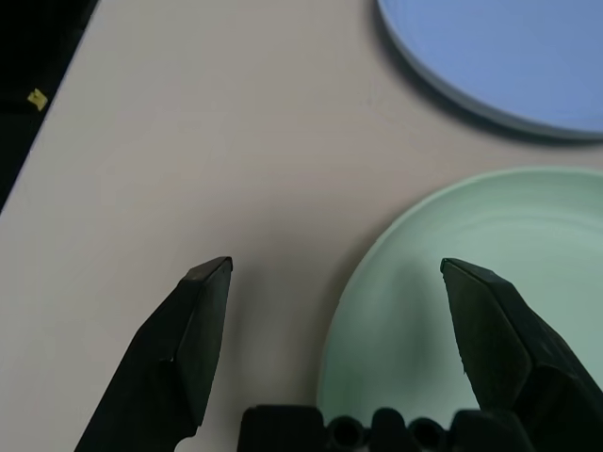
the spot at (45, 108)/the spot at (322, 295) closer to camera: the spot at (322, 295)
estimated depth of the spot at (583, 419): 6.5 cm
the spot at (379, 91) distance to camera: 20.8 cm
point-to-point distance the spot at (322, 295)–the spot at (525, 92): 15.8 cm
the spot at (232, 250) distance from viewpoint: 17.6 cm
